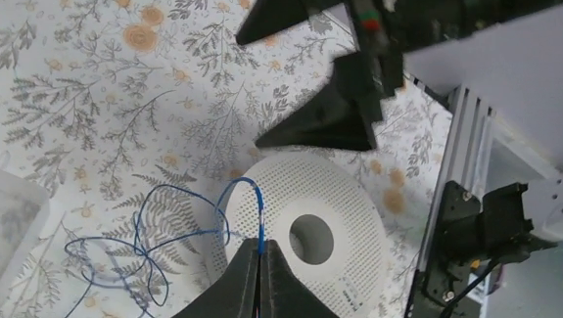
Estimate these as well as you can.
What depth would a depth sensor at the camera report for the spot at (412, 266)?
Options: 12.2cm | 26.6cm | 127.4cm | 58.3cm
58.3cm
What depth would a depth sensor at the camera report for the spot at (394, 86)?
Options: 25.0cm | 10.8cm | 7.1cm | 16.4cm
25.0cm
What depth would a depth sensor at the camera report for the spot at (402, 188)?
Options: 16.0cm | 63.1cm | 31.8cm
63.1cm
What depth would a depth sensor at the camera report for the spot at (268, 168)?
Options: 45.5cm | 216.5cm | 99.2cm | 20.8cm
45.5cm
